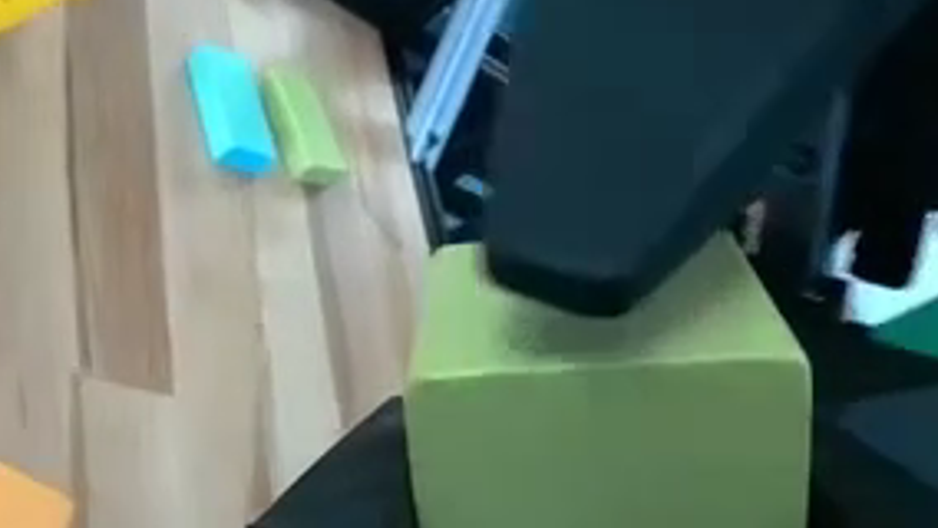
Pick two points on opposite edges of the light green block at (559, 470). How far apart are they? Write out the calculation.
Real size ≈ 3.0 cm
Opposite edges: (412, 478), (811, 459)
Size in the image = √((811 - 412)² + (478 - 459)²) = 399 px
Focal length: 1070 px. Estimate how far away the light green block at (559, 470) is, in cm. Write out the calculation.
Distance from the camera = focal length · real size / size in the image = 1070 · 3.0 / 399 = 8.0 cm
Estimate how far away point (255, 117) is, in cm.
51.8
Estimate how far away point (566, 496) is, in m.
0.083
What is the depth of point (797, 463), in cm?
8.1
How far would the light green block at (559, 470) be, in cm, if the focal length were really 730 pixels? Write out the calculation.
Distance from the camera = focal length · real size / size in the image = 730 · 3.0 / 399 = 5.5 cm
